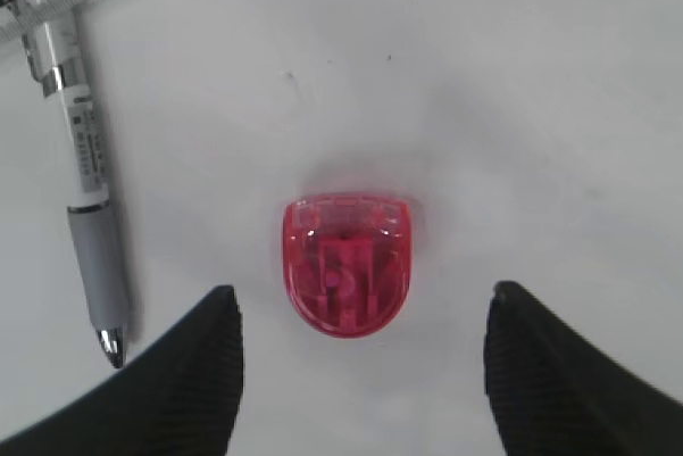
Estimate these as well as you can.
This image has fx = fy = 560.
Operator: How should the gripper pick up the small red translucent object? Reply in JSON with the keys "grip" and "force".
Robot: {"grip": "close the fingers on its two opposite sides", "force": "gentle"}
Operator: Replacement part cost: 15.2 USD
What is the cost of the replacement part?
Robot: 15.2 USD
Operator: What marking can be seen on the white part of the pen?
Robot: The white part of the pen has a patch of small dark printed text on it.
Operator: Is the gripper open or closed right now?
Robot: It is open.
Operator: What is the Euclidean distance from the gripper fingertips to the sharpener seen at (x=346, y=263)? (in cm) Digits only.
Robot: 3.6
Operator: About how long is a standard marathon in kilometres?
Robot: About 42.2 kilometres
